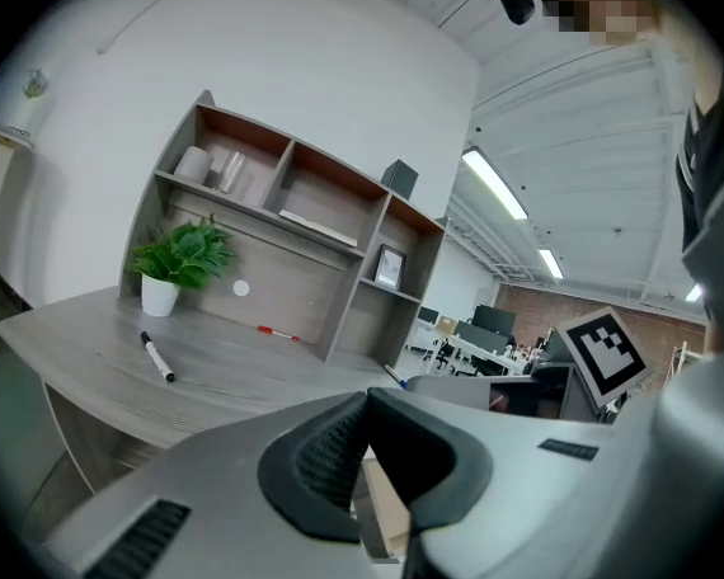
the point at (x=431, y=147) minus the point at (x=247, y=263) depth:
0.176 m.
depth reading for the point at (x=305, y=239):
0.577 m.
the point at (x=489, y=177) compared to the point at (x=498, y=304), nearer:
The point at (x=489, y=177).
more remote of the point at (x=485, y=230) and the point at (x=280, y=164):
The point at (x=485, y=230).
